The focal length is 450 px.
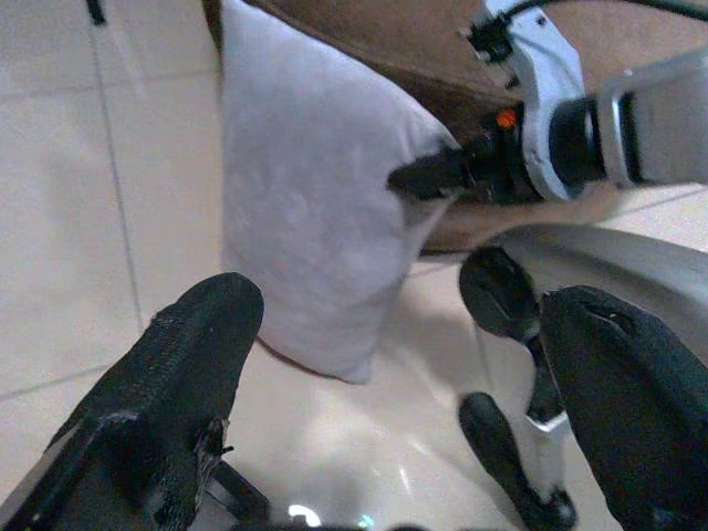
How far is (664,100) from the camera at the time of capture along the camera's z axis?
0.679 ft

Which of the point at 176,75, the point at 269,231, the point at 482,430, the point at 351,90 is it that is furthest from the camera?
the point at 176,75

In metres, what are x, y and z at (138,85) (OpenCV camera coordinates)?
(-0.406, -0.330, 0.820)

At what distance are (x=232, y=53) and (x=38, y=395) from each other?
0.48 meters

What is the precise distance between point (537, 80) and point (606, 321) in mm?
204

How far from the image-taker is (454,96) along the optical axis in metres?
0.42

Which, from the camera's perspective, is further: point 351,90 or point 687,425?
point 351,90

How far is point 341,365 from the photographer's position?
594 millimetres

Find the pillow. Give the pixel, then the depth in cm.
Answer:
[298, 210], 40.1 cm

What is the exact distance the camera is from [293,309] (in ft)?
1.61

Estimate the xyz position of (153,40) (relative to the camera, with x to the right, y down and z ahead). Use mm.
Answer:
(-408, -444, 881)

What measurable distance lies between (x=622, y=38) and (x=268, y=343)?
20.08 inches

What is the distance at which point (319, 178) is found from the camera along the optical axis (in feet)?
1.23

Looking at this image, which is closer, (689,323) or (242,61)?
(689,323)

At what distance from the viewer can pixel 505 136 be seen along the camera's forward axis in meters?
0.26

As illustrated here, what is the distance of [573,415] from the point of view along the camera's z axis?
3.49 inches

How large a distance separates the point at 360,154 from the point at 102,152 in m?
0.58

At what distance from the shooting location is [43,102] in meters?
0.78
